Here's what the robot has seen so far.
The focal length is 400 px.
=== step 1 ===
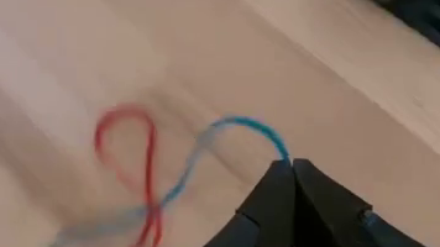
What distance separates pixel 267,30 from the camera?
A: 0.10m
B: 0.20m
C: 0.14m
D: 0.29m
B
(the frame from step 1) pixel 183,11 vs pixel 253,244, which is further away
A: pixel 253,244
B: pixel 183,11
B
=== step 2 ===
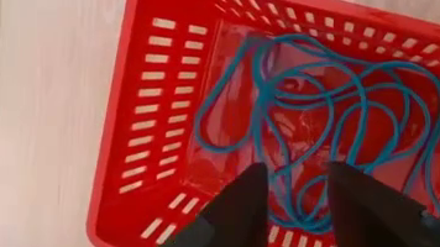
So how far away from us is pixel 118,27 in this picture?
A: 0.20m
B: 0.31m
A
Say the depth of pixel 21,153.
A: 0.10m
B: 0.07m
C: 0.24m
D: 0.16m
C
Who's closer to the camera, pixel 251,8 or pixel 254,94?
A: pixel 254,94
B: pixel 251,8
B
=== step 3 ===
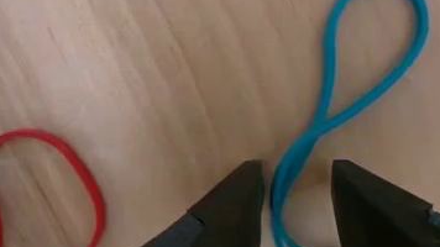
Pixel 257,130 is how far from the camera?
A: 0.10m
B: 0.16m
A
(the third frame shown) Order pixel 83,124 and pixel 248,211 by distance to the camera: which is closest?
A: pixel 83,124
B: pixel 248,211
B
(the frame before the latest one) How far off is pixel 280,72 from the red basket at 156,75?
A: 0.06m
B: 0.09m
A
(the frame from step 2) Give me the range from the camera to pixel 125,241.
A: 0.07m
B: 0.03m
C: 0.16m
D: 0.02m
C
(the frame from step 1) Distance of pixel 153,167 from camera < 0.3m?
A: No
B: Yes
B
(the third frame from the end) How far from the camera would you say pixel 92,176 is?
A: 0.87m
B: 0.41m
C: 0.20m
C
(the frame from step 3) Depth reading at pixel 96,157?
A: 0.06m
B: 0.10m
B
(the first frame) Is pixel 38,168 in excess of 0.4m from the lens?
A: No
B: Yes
A
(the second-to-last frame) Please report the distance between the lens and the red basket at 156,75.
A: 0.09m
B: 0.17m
B
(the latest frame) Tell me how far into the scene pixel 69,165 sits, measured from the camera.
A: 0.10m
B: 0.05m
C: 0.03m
A
